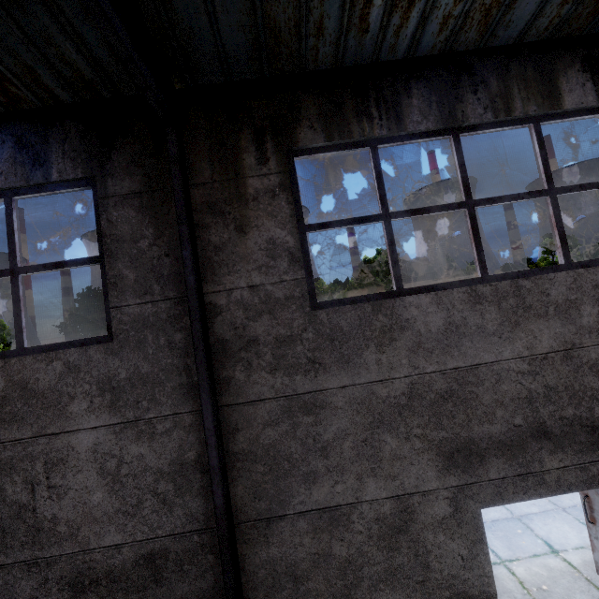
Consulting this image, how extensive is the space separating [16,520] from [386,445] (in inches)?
171

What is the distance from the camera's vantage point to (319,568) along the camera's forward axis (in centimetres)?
343

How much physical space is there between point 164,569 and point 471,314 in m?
4.67

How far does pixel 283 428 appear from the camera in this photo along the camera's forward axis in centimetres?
355

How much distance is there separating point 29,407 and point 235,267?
292cm

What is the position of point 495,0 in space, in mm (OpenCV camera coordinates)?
(2242, -3418, 3424)

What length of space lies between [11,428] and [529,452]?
611 cm

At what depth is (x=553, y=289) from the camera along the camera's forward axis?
3.73m

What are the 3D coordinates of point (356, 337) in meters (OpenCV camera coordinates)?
(0.69, 0.46, 3.65)

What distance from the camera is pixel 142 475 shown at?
11.4 feet

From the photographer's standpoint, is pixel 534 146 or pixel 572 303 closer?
pixel 572 303

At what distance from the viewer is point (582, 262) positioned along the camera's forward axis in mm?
3832

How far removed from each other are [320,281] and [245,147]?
18.7 m

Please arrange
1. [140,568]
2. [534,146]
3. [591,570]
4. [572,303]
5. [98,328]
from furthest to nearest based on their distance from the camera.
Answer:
[98,328]
[591,570]
[534,146]
[572,303]
[140,568]

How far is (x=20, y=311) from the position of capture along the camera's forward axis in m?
3.67

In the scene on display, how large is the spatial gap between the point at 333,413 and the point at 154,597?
2.87 metres

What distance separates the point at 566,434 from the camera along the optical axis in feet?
11.8

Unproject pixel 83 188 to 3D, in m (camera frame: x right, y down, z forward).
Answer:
(-2.76, -1.42, 3.84)

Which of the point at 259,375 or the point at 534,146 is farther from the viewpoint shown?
the point at 534,146

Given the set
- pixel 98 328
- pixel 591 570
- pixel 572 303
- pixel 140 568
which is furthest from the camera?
pixel 98 328

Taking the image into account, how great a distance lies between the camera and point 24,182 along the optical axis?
12.3ft

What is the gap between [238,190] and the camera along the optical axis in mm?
3771
